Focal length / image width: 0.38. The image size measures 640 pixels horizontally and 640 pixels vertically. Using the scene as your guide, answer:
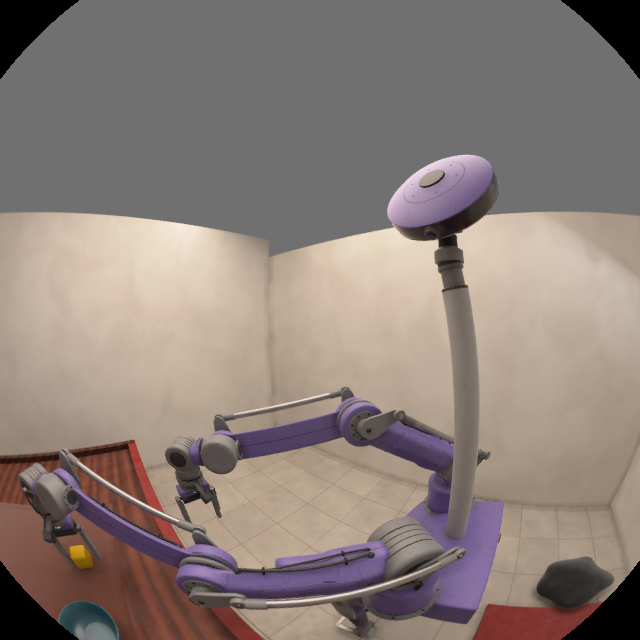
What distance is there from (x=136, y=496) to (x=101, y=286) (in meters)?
1.589

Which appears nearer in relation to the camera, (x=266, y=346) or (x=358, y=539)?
(x=358, y=539)

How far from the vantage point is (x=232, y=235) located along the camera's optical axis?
222.2 cm

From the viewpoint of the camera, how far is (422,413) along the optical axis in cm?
152.9

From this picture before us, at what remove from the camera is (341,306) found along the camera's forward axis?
197.2 cm

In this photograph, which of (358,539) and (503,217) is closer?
(358,539)

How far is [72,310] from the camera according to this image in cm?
111.8

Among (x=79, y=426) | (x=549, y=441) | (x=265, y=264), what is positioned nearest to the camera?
(x=549, y=441)

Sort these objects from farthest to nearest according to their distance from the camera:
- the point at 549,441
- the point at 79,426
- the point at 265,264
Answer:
1. the point at 265,264
2. the point at 79,426
3. the point at 549,441

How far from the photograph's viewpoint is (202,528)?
0.273 metres

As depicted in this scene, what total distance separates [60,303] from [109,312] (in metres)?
0.446

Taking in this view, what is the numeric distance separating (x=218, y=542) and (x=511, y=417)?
1991 mm

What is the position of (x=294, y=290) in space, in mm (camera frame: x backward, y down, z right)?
(-2329, -287, -248)

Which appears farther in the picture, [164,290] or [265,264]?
[265,264]

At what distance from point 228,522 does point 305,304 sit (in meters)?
1.923

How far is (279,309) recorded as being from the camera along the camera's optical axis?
2.486m

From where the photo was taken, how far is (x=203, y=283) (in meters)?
2.018

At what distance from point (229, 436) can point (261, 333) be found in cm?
211.8

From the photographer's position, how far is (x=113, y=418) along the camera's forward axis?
1333 mm

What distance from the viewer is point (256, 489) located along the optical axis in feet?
5.029

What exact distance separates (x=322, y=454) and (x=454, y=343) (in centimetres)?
215.2

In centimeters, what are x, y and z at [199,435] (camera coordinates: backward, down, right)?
(-194.1, 111.2, -116.1)

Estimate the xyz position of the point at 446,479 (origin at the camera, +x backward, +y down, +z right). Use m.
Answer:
(-0.486, 0.428, 0.339)
